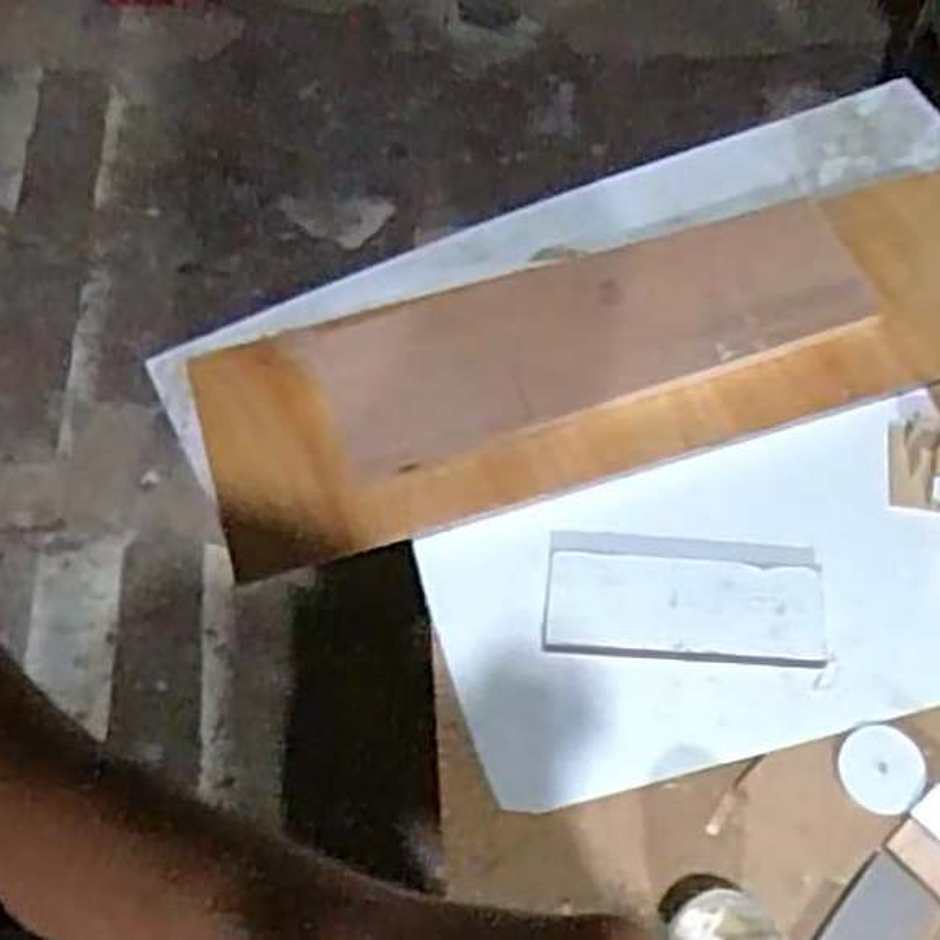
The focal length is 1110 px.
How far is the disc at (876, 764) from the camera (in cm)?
69.9
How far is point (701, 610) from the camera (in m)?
0.746
